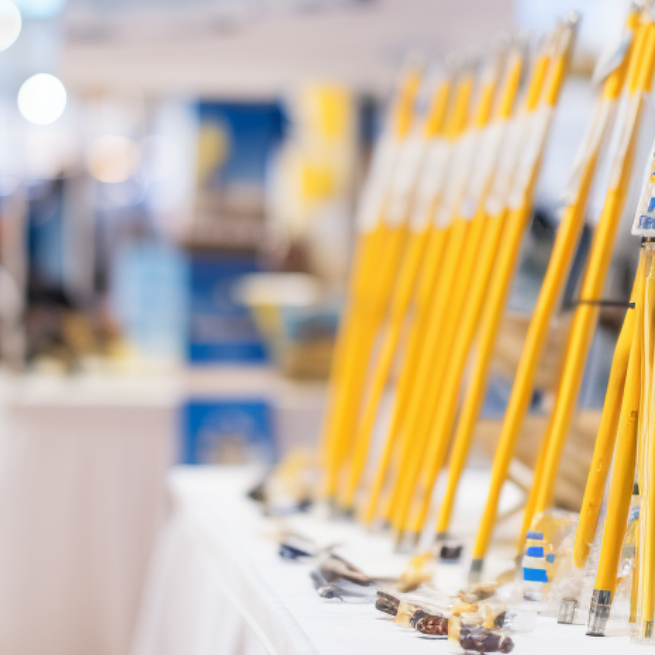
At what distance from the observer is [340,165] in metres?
8.78

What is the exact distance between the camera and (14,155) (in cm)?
436

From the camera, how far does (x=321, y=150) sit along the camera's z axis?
9.22 m

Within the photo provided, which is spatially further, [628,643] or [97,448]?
[97,448]

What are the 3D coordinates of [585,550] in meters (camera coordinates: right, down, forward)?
(0.26, 0.22, 1.74)

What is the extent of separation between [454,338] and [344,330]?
1.59 feet

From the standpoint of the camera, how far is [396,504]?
2264 millimetres

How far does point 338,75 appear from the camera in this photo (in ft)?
12.1

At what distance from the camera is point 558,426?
1854 mm

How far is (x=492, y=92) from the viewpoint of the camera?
2276 millimetres

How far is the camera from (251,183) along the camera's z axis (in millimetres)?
4159

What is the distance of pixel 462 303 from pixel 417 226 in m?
0.26

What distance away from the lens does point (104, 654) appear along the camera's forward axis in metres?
3.80

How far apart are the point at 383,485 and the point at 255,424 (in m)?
1.41

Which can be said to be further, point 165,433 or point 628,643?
point 165,433

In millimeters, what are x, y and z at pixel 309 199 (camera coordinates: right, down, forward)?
(-98, -684, 9091)

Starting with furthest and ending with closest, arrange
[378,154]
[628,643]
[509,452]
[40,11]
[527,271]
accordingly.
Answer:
1. [40,11]
2. [378,154]
3. [527,271]
4. [509,452]
5. [628,643]

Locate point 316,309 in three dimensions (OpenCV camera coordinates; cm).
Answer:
(-2, -4, 378)

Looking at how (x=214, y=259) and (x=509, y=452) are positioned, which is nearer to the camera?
(x=509, y=452)

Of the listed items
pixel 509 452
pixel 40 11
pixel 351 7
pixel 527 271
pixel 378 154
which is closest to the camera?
pixel 509 452

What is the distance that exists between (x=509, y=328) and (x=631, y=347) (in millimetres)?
504

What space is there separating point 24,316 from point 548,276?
2.30 m

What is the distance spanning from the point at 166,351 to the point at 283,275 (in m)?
0.40
